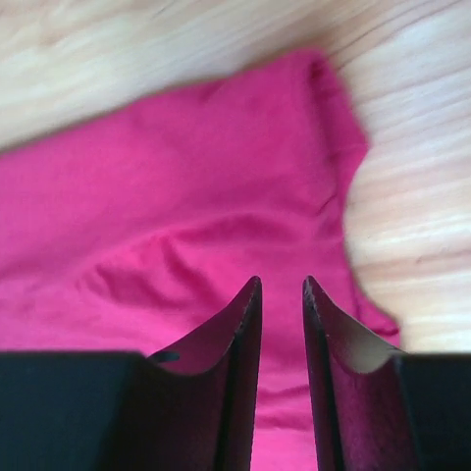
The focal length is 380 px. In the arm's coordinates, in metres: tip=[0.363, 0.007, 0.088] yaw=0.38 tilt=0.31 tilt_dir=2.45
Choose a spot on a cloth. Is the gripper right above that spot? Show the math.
Cloth: pixel (123, 226)
Spot straight below the gripper: (303, 199)
Gap right in the picture: about -0.113 m
Gap up in the picture: about -0.028 m
Picture right, in the arm's axes = (cos(yaw), sin(yaw)) = (cos(0.38), sin(0.38)) = (0.929, 0.371)
Picture up, in the arm's axes = (-sin(yaw), cos(yaw)) = (-0.371, 0.929)
Move = gap right * picture right + gap up * picture up = -0.113 * (0.929, 0.371) + (-0.028) * (-0.371, 0.929) = (-0.095, -0.068) m
Goal = tip + move = (0.363, 0.007) + (-0.095, -0.068) = (0.268, -0.061) m
Length of the move = sqrt((-0.095)^2 + (-0.068)^2) = 0.117 m
Lined up (within 0.02 m)? 0.117 >= 0.02, so no
